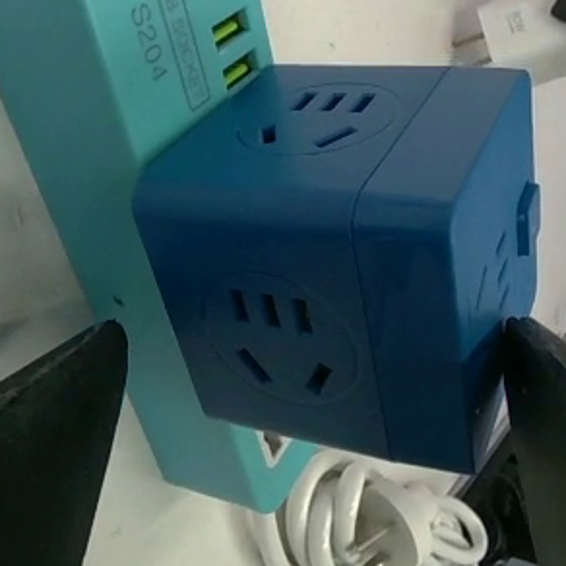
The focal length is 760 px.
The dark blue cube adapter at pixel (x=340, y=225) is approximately 7.8 cm in width.
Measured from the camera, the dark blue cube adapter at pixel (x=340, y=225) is 11.5 cm away.
